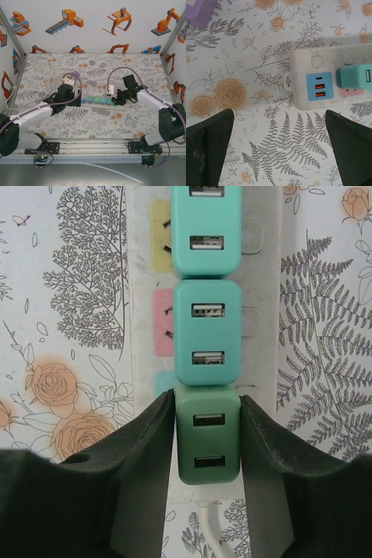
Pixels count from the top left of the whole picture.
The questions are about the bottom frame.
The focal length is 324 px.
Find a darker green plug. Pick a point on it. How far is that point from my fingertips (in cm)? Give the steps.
Where the fingertips would meet: pixel (206, 401), depth ≈ 14.9 cm
Darker green plug: pixel (206, 435), depth ≈ 12.6 cm
Forward = object depth - fingertip depth = 12.6 - 14.9 = -2.3 cm
Right of the fingertips ≈ 0.1 cm
Down from the fingertips ≈ 1.0 cm
Distance = √(forward² + right² + down²) = √((-2.3)² + 0.1² + 1.0²) = 2.5 cm
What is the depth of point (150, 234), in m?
0.156
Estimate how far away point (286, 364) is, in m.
0.207
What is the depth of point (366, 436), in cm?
22.2
